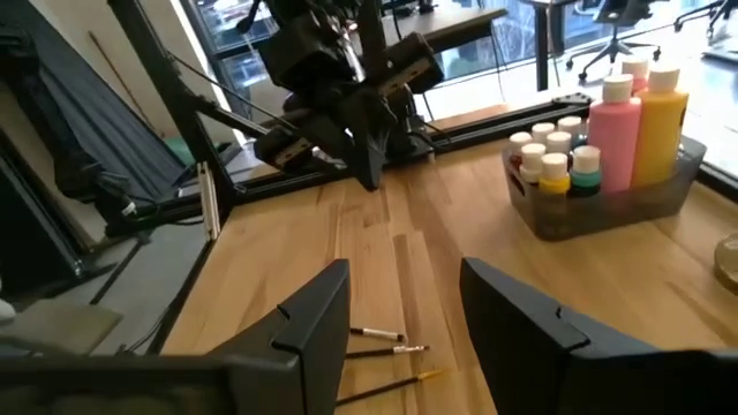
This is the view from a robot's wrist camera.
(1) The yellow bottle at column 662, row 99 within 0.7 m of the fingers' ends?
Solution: yes
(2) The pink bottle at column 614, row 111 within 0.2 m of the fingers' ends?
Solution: no
